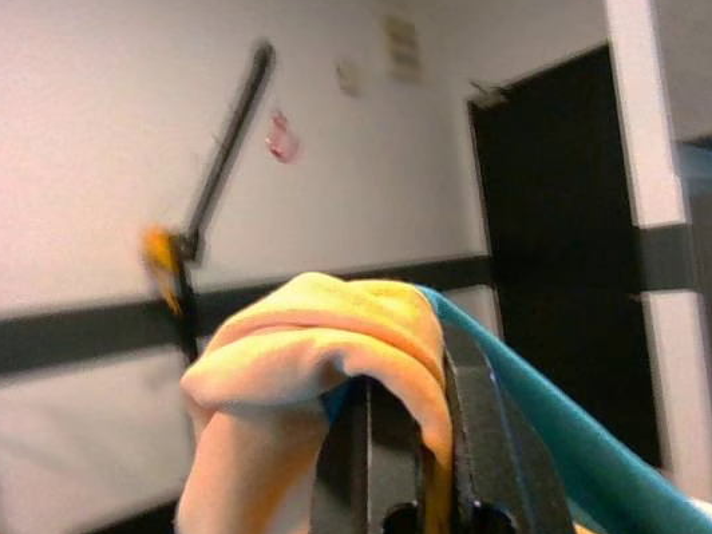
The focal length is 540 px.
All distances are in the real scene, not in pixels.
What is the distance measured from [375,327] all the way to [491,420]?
0.074ft

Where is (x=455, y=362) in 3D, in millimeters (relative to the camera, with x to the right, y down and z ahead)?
(15, 14, 82)

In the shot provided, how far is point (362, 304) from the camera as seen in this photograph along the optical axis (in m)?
0.090

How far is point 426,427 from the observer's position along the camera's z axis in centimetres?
7.5

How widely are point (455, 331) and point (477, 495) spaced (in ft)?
0.097

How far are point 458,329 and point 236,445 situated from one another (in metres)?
0.046

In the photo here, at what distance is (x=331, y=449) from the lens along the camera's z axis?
7.9 cm

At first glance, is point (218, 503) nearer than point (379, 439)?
No

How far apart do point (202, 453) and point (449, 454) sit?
2.18 inches

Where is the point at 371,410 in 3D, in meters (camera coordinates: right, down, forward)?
(0.002, 0.021, 0.079)

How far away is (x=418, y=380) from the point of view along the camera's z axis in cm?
7.7

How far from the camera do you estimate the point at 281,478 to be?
10.0 centimetres

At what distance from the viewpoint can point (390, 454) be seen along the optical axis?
0.235 ft

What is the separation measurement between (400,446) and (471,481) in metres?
0.011

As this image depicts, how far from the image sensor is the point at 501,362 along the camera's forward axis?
0.100 meters

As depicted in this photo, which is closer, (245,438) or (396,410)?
(396,410)

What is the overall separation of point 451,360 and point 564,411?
0.105 feet

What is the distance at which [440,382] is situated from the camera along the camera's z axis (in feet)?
0.262

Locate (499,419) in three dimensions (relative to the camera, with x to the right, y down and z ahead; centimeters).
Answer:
(2.0, 2.1, 7.4)

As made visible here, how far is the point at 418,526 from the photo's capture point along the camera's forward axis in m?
0.065
